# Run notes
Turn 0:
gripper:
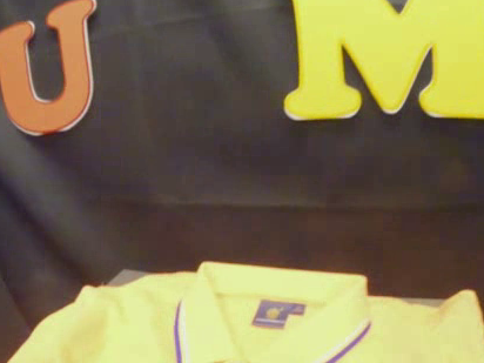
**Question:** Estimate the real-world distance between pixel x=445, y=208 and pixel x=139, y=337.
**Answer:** 568mm

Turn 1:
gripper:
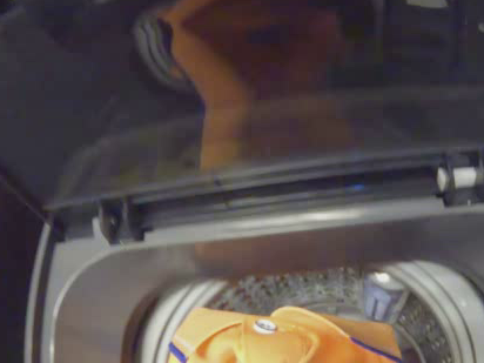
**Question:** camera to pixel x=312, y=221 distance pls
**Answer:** Roughly 206mm from the viewpoint.

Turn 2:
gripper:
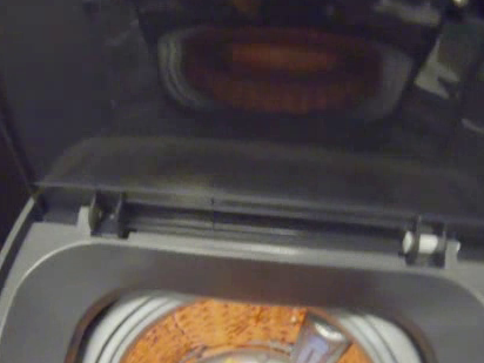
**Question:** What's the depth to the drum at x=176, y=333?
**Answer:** It's about 243mm away.

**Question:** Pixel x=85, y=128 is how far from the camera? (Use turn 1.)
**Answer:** Looks like 201mm.

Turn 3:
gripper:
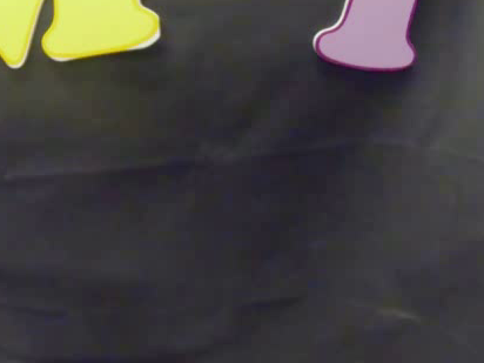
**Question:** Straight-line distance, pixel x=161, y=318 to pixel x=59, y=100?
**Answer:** approx 495mm

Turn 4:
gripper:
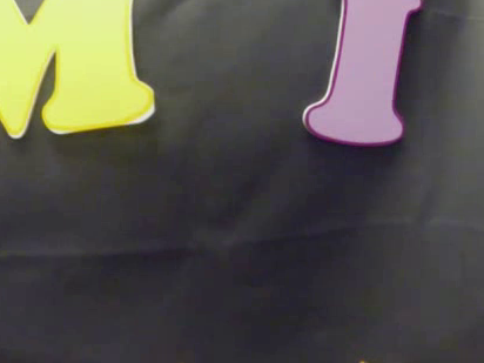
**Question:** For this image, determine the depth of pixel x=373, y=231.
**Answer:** It's roughly 534mm from the lens.

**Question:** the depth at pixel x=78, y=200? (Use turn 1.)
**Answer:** Approximately 241mm.

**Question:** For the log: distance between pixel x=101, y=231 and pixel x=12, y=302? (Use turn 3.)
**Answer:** I'd say 321mm.

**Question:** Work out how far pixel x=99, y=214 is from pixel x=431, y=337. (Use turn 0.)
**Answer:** approx 715mm

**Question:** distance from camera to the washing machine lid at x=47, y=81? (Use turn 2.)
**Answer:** Somewhere near 205mm.

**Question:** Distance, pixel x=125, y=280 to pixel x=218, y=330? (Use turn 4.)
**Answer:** 165mm or so.

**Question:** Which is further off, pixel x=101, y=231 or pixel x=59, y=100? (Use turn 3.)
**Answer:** Pixel x=101, y=231.

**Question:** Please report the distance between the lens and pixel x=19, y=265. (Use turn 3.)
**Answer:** Looks like 619mm.

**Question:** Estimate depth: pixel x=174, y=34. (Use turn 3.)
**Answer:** Looks like 440mm.

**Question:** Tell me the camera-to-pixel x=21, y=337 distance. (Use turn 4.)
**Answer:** Close to 526mm.

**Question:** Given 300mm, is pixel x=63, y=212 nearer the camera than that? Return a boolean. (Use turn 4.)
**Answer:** False

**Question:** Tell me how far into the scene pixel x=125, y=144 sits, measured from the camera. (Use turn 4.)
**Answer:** 482mm from the camera.

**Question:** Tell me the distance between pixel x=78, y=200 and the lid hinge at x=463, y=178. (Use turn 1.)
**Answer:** I get 235mm.

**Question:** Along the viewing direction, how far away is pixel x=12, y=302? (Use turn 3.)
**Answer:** Approximately 664mm.

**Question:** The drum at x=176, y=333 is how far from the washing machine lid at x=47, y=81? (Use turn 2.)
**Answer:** Roughly 207mm in a straight line.

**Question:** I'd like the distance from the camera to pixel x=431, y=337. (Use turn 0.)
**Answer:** Maybe 254mm.

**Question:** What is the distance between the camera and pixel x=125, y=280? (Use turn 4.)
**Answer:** The depth is 520mm.

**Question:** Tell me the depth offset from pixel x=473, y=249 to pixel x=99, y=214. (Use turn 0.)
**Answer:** Depth difference is 160mm.

